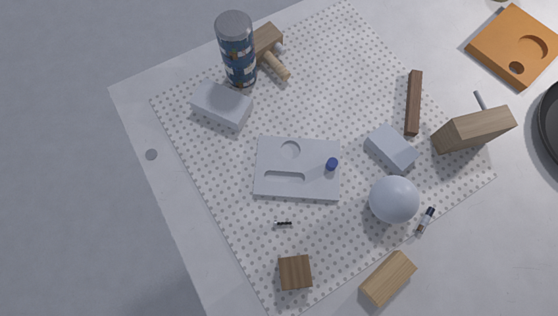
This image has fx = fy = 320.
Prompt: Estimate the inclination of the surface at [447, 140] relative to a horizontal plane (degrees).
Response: 90

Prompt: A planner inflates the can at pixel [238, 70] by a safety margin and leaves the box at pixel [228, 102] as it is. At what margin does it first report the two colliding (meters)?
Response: 0.017

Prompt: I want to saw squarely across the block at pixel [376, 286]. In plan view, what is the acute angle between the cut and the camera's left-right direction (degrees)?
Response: 47

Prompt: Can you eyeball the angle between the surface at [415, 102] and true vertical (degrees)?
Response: 90

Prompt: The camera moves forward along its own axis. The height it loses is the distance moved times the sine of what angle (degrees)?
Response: 72

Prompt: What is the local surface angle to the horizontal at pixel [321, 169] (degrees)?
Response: 0

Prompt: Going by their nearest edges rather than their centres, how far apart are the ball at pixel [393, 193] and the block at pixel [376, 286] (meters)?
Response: 0.036

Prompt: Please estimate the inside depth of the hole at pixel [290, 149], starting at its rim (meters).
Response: 0.006

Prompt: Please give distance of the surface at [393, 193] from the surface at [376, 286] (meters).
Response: 0.130

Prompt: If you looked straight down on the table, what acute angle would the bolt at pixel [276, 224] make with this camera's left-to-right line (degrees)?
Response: 3

